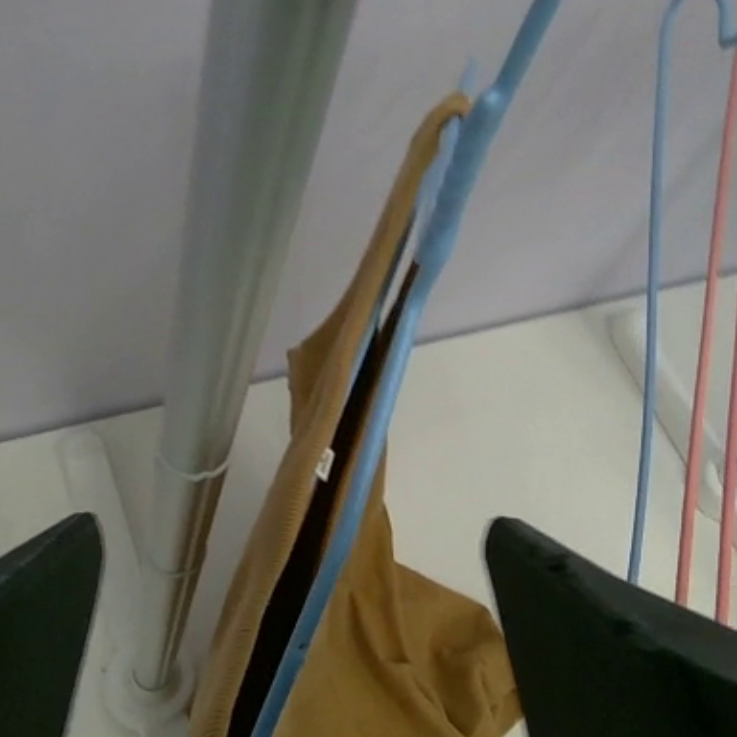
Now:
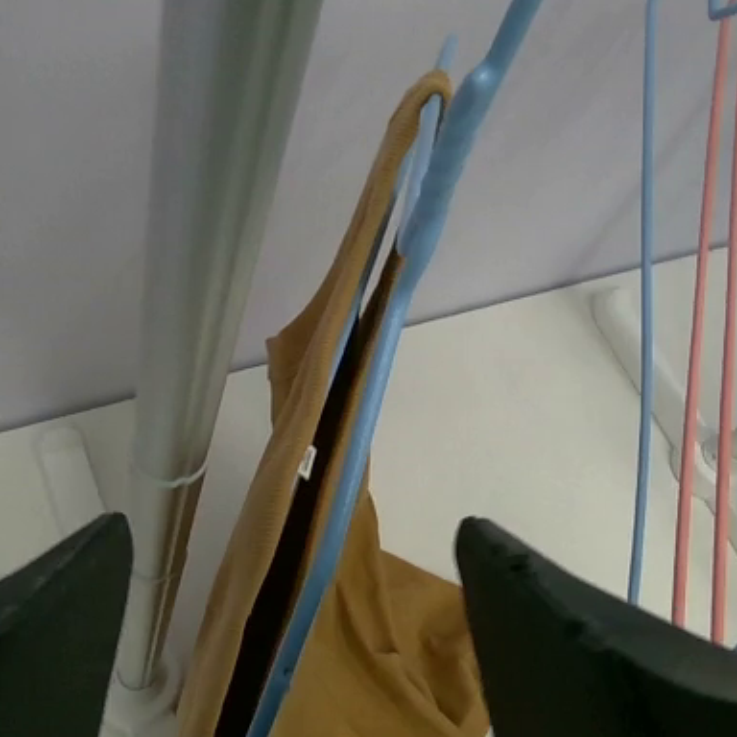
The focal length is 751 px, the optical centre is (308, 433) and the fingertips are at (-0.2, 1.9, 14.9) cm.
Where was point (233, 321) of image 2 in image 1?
[259, 322]
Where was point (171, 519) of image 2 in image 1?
[194, 512]
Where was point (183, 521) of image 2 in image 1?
[204, 515]
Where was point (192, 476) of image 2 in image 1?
[215, 471]
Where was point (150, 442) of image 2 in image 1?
[177, 434]
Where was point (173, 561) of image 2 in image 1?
[194, 556]
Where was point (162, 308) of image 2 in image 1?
[193, 306]
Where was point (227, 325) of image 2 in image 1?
[254, 324]
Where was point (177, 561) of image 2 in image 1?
[197, 556]
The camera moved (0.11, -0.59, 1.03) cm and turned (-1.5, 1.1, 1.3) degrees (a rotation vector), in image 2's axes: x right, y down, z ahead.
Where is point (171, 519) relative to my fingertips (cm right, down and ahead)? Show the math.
Match in image 1: (194, 512)
Lens distortion: small
With the camera's turn undone = (194, 512) rotated by (1.5, -1.1, -1.3) degrees = (181, 495)
Shift in y = 495 − 519 = -24 px
Pixels from centre = 495 − 433 = 62 px
Depth = (focal length × move down − pixels from centre × move ahead) ÷ shift = (751 × (-0.59) − 62 × 1.03) ÷ (-24) = (-443.09 − 63.86) ÷ (-24) = -506.95 ÷ (-24) = 21.1 cm
Right of the camera = (x − centre x) × depth ÷ focal length = (171 − 308) × 21.1 ÷ 751 = -3.8 cm
Down from the camera = (y − centre y) × depth ÷ focal length = (519 − 433) × 21.1 ÷ 751 = 2.4 cm
From the fingertips = (right, down, depth) − fingertips = (-3.8, 2.4, 21.1) − (-0.2, 1.9, 14.9) = (-3.6, 0.5, 6.2) cm
If I closed now, would that point be between the fingertips? no
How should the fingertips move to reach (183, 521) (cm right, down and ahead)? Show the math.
Match in image 1: (204, 515)
Lens distortion: small
With the camera's turn undone = (204, 515) rotated by (1.5, -1.1, -1.3) degrees = (191, 498)
Shift in y = 498 − 521 = -23 px
Pixels from centre = 498 − 433 = 65 px
Depth = (focal length × move down − pixels from centre × move ahead) ÷ shift = (751 × (-0.59) − 65 × 1.03) ÷ (-23) = (-443.09 − 66.95) ÷ (-23) = -510.04 ÷ (-23) = 22.2 cm
Right of the camera = (x − centre x) × depth ÷ focal length = (183 − 308) × 22.2 ÷ 751 = -3.7 cm
Down from the camera = (y − centre y) × depth ÷ focal length = (521 − 433) × 22.2 ÷ 751 = 2.6 cm
From the fingertips = (right, down, depth) − fingertips = (-3.7, 2.6, 22.2) − (-0.2, 1.9, 14.9) = (-3.5, 0.7, 7.3) cm
If I closed now, would that point be between the fingertips? no
